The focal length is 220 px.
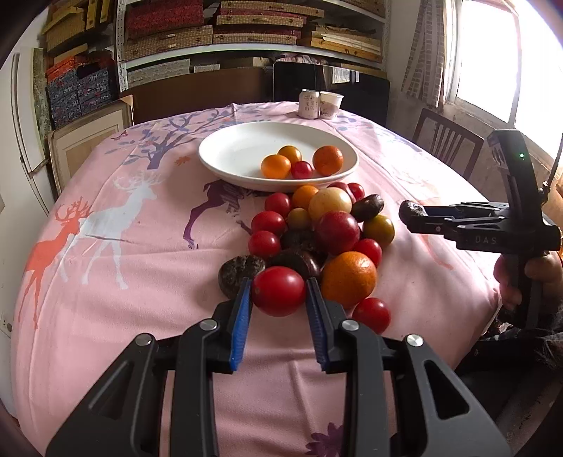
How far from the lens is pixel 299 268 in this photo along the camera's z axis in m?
0.153

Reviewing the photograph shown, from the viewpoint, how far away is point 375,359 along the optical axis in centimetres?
5.3

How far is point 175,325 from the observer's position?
14.4cm

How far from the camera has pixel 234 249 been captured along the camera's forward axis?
211mm

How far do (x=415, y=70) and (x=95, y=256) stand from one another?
6.260 feet

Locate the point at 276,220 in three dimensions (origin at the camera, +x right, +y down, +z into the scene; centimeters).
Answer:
(-0.2, -1.1, 21.0)

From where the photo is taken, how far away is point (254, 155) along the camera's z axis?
355 mm

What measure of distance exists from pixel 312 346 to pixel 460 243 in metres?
0.146

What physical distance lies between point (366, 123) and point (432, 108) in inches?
43.74

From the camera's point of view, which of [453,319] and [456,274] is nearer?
[453,319]

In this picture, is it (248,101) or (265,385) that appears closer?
(265,385)

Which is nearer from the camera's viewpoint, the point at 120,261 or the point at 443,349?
the point at 443,349

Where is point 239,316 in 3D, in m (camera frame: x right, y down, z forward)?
(-0.016, 0.034, 0.081)

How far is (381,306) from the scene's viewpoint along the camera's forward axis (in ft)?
0.448

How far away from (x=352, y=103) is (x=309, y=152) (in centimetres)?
129.1

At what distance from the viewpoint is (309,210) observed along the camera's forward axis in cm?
20.6

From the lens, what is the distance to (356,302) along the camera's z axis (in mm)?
146

